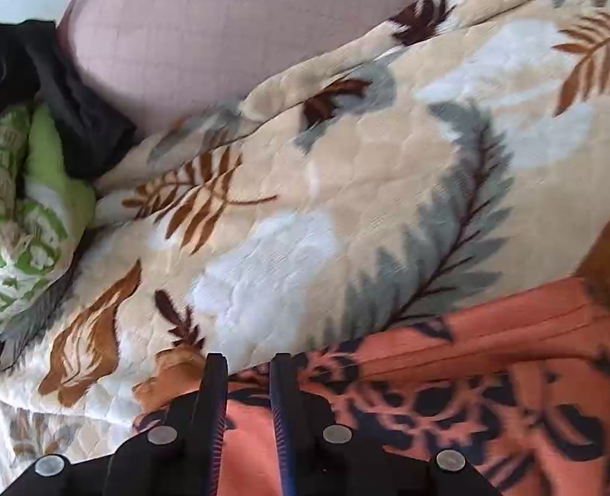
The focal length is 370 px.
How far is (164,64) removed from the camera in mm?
283

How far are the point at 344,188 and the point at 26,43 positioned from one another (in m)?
0.379

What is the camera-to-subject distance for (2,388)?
1.052 feet

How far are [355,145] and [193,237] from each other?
140mm

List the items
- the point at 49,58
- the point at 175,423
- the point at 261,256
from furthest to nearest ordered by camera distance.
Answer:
the point at 49,58, the point at 261,256, the point at 175,423

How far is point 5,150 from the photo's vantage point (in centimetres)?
29.9

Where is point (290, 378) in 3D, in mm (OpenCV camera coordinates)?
(-3, 37, 101)

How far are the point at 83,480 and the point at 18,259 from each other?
0.997 ft

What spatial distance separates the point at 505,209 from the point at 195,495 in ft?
0.603

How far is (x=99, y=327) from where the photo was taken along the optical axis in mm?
276

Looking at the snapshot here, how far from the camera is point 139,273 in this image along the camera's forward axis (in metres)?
0.297

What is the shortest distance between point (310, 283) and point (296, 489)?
149 millimetres

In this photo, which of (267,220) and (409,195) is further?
(267,220)

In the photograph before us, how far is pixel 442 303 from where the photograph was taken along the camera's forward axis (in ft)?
0.571

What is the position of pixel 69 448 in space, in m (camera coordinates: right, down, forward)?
(-0.209, 0.185, 0.254)

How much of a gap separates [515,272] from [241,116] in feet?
0.815

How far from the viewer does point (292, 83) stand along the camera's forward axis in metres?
0.290

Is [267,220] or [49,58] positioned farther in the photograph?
[49,58]

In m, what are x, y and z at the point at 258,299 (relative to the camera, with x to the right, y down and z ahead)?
(-0.028, 0.031, 0.222)

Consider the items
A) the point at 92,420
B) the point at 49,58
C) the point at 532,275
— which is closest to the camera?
the point at 532,275

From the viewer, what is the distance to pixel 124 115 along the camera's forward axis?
1.011ft

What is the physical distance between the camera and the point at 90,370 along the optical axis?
268 mm
